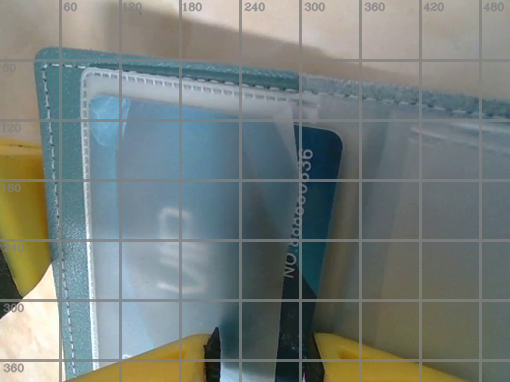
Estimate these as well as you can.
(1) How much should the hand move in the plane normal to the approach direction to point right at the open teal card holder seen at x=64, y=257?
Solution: Move 5.0 centimetres left and 1.3 centimetres up to align with the open teal card holder seen at x=64, y=257.
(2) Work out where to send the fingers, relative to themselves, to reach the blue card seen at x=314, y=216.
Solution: 1.0 centimetres right, 3.4 centimetres up and 0.1 centimetres forward to reach the blue card seen at x=314, y=216.
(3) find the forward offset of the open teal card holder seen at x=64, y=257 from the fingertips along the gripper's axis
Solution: Around 1.9 centimetres to go.
